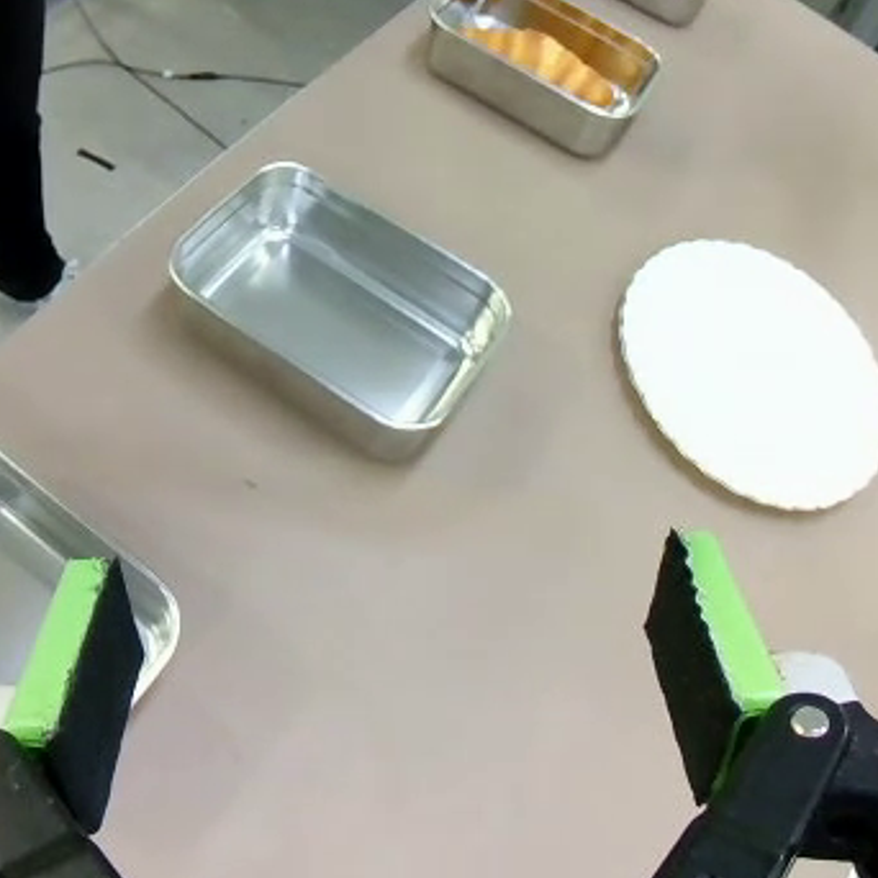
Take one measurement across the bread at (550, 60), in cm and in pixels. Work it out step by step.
Actual size ~ 11.6 cm
Edges: (494, 28), (615, 98)
Size in pixels = sqrt((615 - 494)**2 + (98 - 28)**2) = 140 px
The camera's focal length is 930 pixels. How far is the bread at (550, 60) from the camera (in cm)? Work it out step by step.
Depth = focal length * actual size / size in pixels = 930 * 11.6 / 140 = 77.1 cm
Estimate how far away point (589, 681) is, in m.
0.474
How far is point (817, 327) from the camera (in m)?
0.645
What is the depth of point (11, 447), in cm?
49.8
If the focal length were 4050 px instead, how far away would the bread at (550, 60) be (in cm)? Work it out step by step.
Depth = focal length * actual size / size in pixels = 4050 * 11.6 / 140 = 335.6 cm
